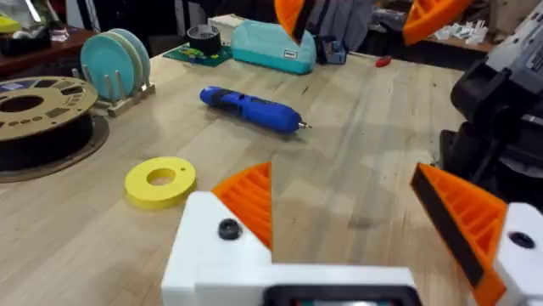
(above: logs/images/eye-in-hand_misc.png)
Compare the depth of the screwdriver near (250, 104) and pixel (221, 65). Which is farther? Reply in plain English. Of the screwdriver near (250, 104) and pixel (221, 65), the camera is farther from pixel (221, 65).
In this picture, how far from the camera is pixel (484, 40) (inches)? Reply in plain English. Pixel (484, 40) has a depth from the camera of 68.2 in.
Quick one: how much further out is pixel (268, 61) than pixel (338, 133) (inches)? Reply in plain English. Subtracting the depth of pixel (338, 133) from that of pixel (268, 61) gives 8.9 in.
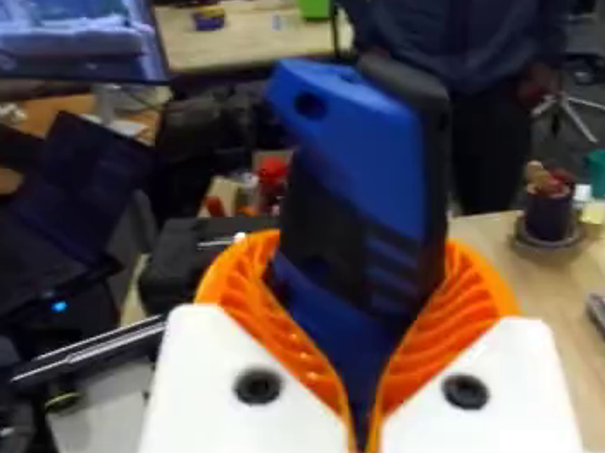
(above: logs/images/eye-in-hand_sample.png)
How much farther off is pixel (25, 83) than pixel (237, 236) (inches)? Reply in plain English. Seen from the camera, pixel (25, 83) lies further off than pixel (237, 236) by about 54.6 in.
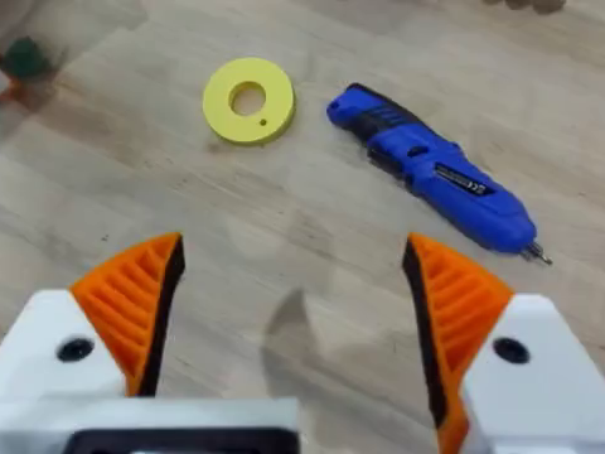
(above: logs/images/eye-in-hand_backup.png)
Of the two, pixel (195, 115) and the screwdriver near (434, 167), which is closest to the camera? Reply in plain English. Between pixel (195, 115) and the screwdriver near (434, 167), the one that comes first in depth is the screwdriver near (434, 167).
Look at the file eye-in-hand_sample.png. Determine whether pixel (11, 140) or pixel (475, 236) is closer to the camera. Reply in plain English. Of pixel (11, 140) and pixel (475, 236), the one in front from the camera's view is pixel (475, 236).
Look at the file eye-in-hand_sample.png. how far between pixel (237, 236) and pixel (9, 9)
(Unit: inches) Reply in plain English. The straight-line distance between pixel (237, 236) and pixel (9, 9) is 46.0 in.
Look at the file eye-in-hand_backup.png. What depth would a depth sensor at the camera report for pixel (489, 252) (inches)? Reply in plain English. The estimated depth of pixel (489, 252) from the camera is 16.0 in.
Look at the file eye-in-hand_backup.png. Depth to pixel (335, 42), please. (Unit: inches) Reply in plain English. The distance between the lens and pixel (335, 42) is 18.1 in.
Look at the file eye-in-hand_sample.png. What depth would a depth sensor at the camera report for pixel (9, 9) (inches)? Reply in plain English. The photo places pixel (9, 9) at a depth of 67.2 in.
